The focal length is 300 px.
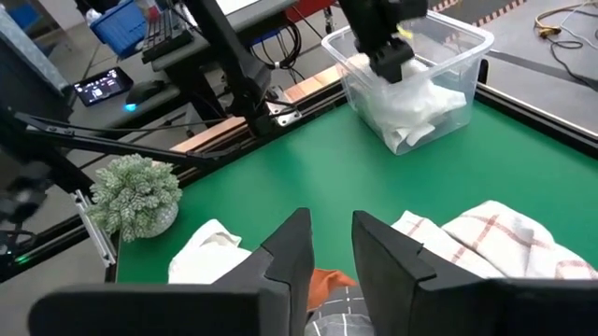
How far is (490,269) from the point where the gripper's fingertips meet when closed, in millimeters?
301

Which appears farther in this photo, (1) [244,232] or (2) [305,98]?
(2) [305,98]

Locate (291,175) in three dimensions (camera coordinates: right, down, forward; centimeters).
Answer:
(-2.1, 1.2, 58.0)

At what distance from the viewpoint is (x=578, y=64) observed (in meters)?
1.827

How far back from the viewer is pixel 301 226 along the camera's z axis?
88 mm

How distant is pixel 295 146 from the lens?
639 mm

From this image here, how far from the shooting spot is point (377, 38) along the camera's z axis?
0.446 m

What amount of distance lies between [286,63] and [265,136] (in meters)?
0.985

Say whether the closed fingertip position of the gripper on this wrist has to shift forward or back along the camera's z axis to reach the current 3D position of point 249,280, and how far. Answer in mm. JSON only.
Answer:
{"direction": "back", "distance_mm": 51}

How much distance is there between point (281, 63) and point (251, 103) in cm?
103.2

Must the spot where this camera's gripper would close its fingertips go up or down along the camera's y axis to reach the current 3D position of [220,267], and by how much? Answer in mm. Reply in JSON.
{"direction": "down", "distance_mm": 105}

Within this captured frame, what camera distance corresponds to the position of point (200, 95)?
0.915 meters

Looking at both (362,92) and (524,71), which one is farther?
(524,71)

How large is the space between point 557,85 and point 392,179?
192.9cm

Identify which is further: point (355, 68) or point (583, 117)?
point (583, 117)

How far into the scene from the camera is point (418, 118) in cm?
47.7

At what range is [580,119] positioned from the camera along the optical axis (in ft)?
5.064

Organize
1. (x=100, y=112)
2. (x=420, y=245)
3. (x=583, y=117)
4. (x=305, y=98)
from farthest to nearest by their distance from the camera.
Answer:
(x=583, y=117) > (x=100, y=112) > (x=305, y=98) > (x=420, y=245)

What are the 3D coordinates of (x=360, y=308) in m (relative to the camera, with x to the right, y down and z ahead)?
(0.058, 0.143, 0.307)

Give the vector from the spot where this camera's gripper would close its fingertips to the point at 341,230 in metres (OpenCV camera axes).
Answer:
(0.048, 0.074, 0.349)

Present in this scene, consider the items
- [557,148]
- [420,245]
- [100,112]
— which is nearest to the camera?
[420,245]

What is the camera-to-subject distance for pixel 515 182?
1.387 ft

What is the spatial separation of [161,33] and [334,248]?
861 mm

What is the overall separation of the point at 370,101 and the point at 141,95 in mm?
715

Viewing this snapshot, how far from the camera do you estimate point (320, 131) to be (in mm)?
650

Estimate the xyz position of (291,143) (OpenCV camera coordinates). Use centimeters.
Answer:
(-2.6, -5.7, 65.3)

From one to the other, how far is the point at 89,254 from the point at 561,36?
9.444 feet
